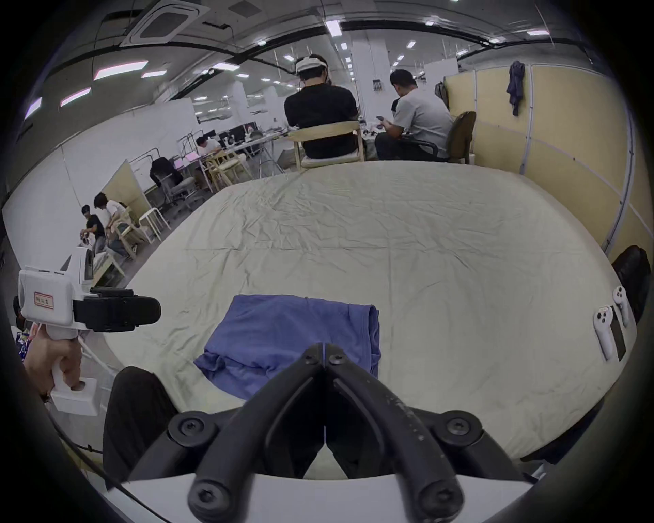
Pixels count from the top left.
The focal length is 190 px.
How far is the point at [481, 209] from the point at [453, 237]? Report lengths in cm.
21.2
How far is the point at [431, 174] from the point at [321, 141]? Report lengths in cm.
84.5
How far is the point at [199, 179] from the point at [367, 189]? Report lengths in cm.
407.1
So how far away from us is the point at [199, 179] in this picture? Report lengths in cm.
322.6
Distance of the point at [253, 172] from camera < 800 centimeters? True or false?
True.
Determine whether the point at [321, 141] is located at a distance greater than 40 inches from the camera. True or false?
True.
